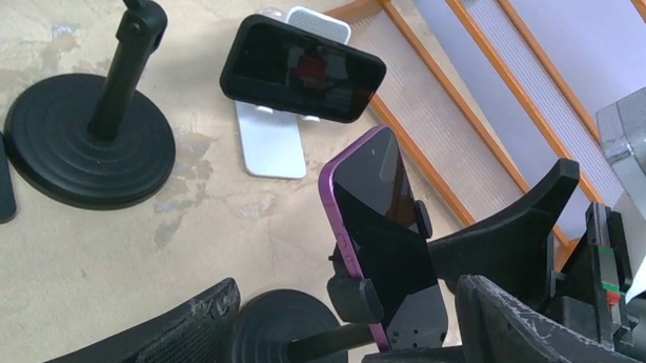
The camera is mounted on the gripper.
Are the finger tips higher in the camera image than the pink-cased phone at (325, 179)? No.
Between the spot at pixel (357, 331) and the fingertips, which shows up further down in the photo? The spot at pixel (357, 331) is further down in the photo.
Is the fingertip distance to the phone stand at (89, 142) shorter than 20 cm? No.
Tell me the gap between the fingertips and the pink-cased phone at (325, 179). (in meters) About 0.067 m from the pink-cased phone at (325, 179).
